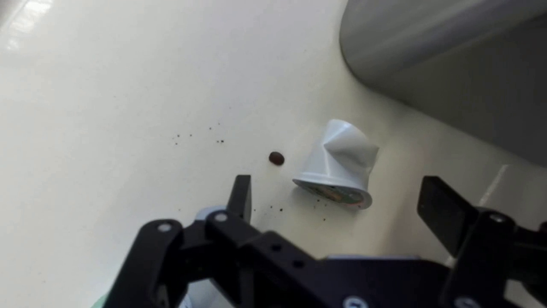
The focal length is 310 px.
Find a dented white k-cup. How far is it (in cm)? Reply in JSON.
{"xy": [333, 178], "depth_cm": 17.6}
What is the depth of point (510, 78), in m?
0.146
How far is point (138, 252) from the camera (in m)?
0.095
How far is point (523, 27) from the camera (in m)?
0.110
